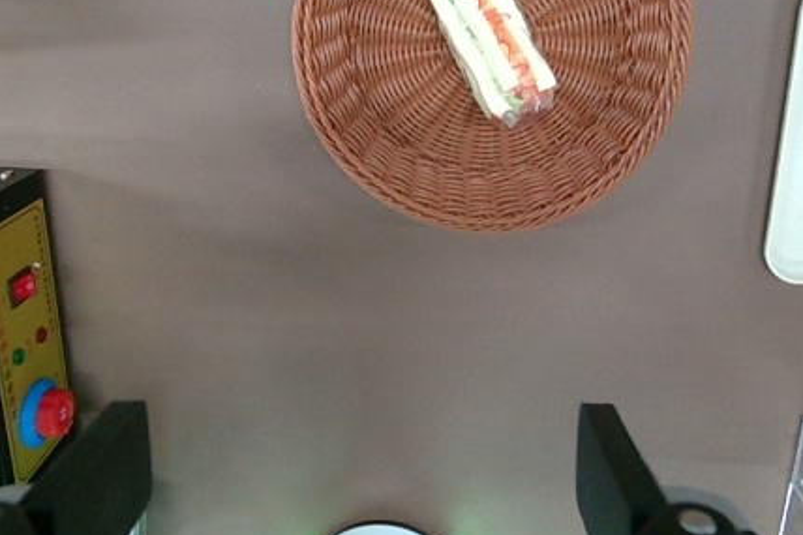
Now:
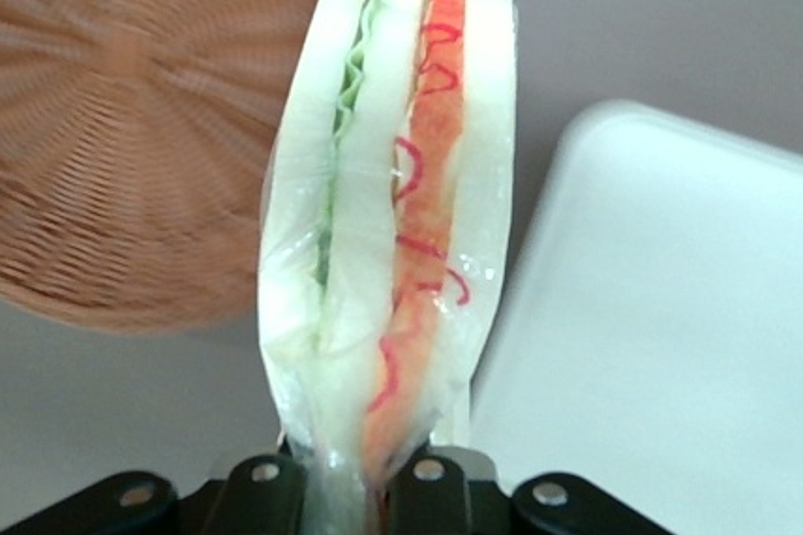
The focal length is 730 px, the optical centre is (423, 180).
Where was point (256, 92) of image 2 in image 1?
[578, 38]
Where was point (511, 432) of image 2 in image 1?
[800, 223]
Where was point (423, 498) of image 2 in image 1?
on the gripper
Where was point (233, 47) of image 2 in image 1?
[557, 12]
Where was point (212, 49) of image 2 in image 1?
[542, 18]
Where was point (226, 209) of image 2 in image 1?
[574, 125]
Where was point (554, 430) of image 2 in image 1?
out of view
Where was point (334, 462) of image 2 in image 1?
moved
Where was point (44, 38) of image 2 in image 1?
[422, 46]
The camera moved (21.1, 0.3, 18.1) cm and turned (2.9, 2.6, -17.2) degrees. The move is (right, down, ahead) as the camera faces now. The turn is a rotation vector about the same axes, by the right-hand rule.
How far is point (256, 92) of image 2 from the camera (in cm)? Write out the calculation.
Match in image 1: (578, 38)
Lens distortion: small
With the camera's turn undone = (578, 38) rotated by (-2.9, -2.6, 17.2) degrees = (572, 123)
Shift in x = 572 - 256 = 316 px
Pixels from centre = 572 - 423 = 149 px
Depth = (focal length * move right - pixels from centre * move ahead) / shift = (730 * 21.1 - 149 * 18.1) / 316 = (15403 - 2696.9) / 316 = 12706.1 / 316 = 40.2 cm
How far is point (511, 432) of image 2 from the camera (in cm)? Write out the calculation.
Match in image 1: (800, 223)
Lens distortion: small
With the camera's turn undone = (800, 223) rotated by (-2.9, -2.6, 17.2) degrees = (728, 362)
Shift in x = 728 - 511 = 217 px
Pixels from centre = 728 - 423 = 305 px
Depth = (focal length * move right - pixels from centre * move ahead) / shift = (730 * 21.1 - 305 * 18.1) / 217 = (15403 - 5520.5) / 217 = 9882.5 / 217 = 45.5 cm
